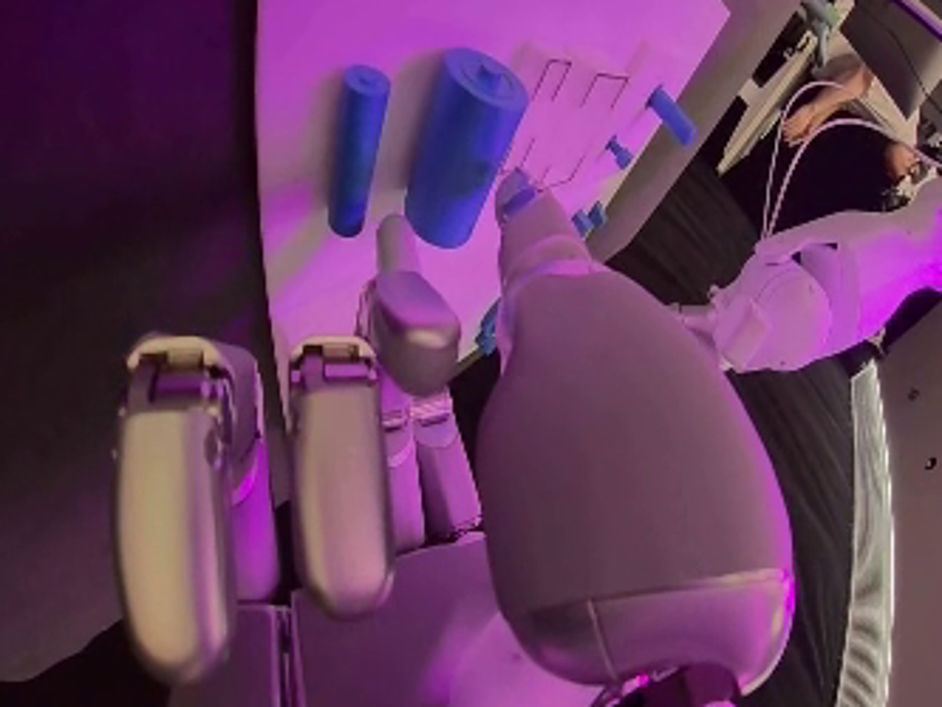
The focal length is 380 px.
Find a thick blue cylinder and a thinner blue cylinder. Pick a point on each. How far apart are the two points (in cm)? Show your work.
Thick blue cylinder: at (459, 148), depth ≈ 12.4 cm
Thinner blue cylinder: at (357, 148), depth ≈ 10.7 cm
Difference in the image plane ≈ 3.0 cm
Depth difference = 12.4 − 10.7 = 1.7 cm
Distance = √(difference in the image plane² + depth difference²) = √(3.0² + 1.7²) = 3.4 cm
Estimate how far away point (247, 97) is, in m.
0.088
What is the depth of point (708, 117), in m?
0.517
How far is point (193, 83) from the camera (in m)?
0.073
